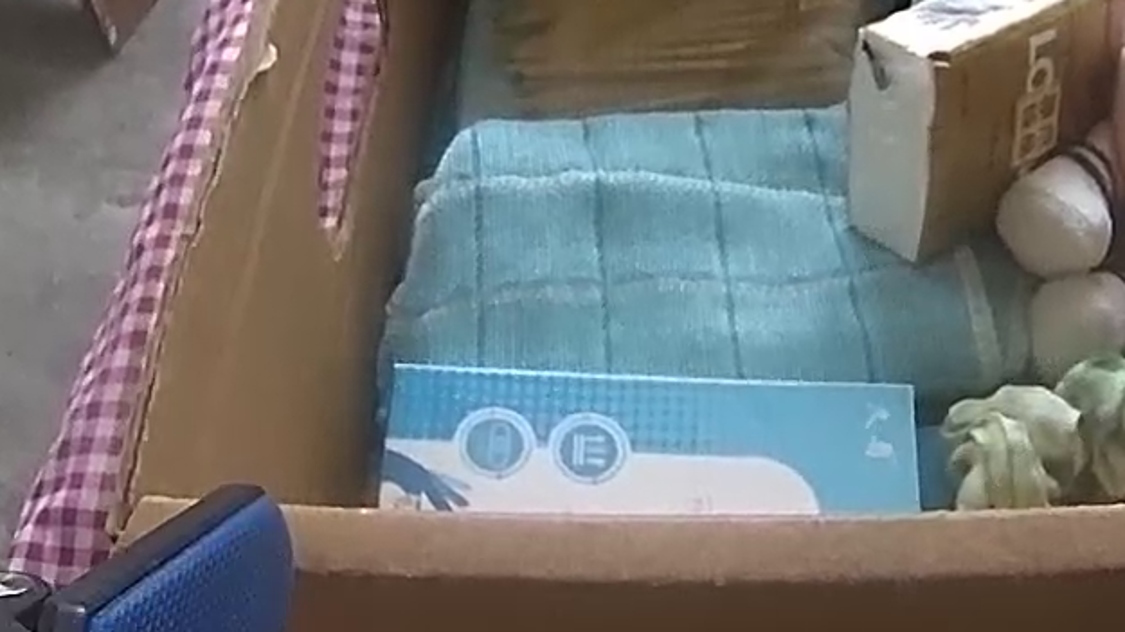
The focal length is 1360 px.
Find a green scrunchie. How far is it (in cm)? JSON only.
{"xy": [1116, 436], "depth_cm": 25.8}
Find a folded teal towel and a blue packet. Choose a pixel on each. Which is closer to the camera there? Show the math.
Folded teal towel: at (666, 247), depth ≈ 29.5 cm
Blue packet: at (648, 445), depth ≈ 25.9 cm
Depths: 25.9 < 29.5
Answer: blue packet
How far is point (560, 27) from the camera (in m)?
0.364
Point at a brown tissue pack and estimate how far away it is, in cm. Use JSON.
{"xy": [972, 121], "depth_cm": 28.1}
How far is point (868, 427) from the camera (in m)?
0.265
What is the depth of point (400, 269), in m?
0.316
